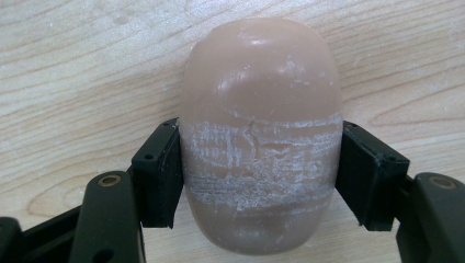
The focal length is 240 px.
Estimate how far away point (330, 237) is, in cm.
11.7
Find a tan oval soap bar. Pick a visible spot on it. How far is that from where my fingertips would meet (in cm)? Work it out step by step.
Where the fingertips would meet: at (253, 135), depth ≈ 11.2 cm
Tan oval soap bar: at (260, 119), depth ≈ 6.5 cm
Ahead = object depth - fingertip depth = 6.5 - 11.2 = -4.7 cm
Right of the fingertips ≈ -0.2 cm
Down from the fingertips ≈ -0.5 cm
Distance = √(ahead² + right² + down²) = √((-4.7)² + (-0.2)² + (-0.5)²) = 4.7 cm
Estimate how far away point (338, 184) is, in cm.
8.2
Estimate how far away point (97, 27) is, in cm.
9.1
